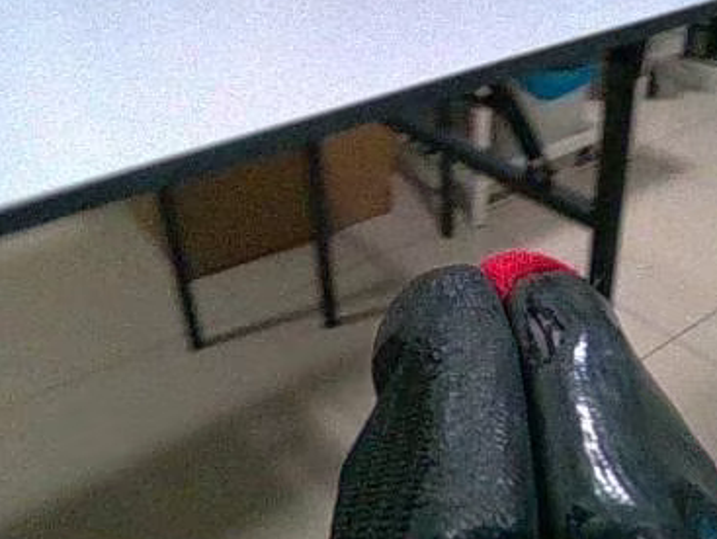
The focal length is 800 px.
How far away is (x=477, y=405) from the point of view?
2.58 inches

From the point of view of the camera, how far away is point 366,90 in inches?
19.37

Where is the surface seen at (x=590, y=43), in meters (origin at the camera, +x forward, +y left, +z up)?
(0.577, -0.174, 0.169)

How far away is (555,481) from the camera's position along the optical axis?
0.204 ft

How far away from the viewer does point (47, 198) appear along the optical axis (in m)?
0.409

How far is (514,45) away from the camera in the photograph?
549mm

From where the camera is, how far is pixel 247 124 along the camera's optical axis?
46.0 cm

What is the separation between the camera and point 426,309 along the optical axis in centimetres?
7.9

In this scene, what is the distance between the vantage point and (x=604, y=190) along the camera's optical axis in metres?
0.742

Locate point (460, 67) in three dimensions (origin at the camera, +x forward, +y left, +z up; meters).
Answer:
(0.514, -0.067, 0.132)

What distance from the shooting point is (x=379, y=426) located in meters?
0.069

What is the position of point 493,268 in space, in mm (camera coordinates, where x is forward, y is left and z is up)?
(93, -16, 0)
